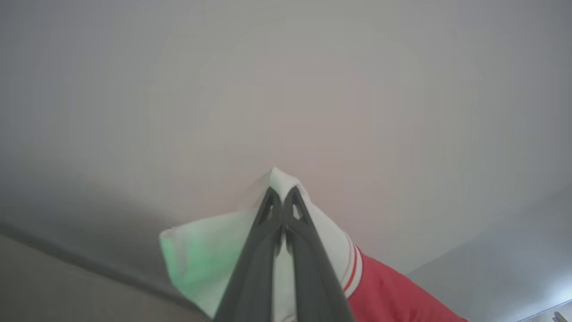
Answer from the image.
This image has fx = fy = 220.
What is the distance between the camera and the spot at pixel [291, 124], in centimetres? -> 29.3 centimetres
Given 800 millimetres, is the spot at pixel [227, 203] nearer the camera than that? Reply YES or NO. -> YES
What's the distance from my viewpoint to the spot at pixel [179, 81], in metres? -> 0.253 metres
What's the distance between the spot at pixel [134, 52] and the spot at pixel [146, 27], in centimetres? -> 3.0 centimetres
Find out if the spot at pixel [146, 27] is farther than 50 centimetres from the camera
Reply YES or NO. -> NO
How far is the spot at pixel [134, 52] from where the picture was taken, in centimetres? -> 23.3 centimetres
